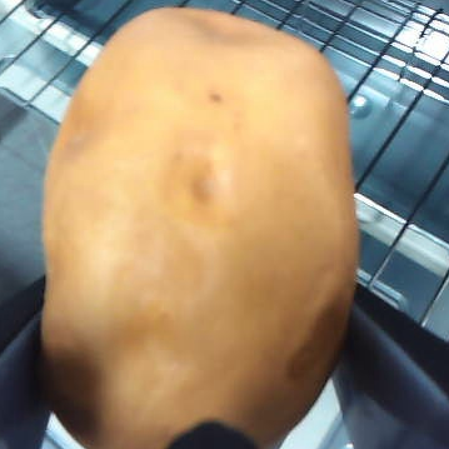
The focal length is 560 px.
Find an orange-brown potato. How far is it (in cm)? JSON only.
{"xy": [196, 233], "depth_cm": 8.2}
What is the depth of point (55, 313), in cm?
9.0
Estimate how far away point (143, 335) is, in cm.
8.3
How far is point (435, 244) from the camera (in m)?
0.24
